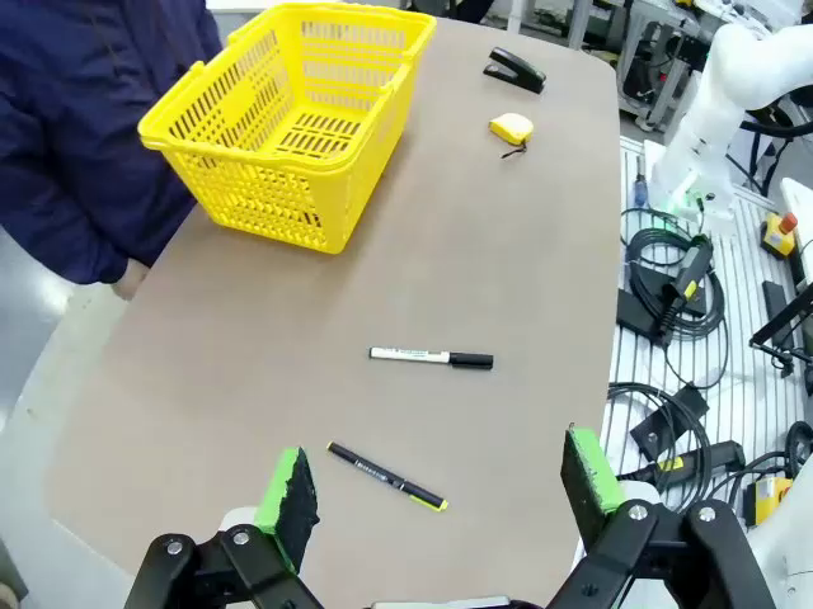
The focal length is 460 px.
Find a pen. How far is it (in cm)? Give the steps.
Position in the image: (388, 476)
Opposite edges: (328, 446), (445, 508)
Size in the image = sqrt((445 - 328)^2 + (508 - 446)^2) = 132 px
Actual size ≈ 13.3 cm
Depth = focal length * actual size / size in the image = 460 * 13.3 / 132 = 46.3 cm
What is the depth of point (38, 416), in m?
1.292
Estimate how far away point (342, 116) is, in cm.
70.5
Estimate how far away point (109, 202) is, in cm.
61.4
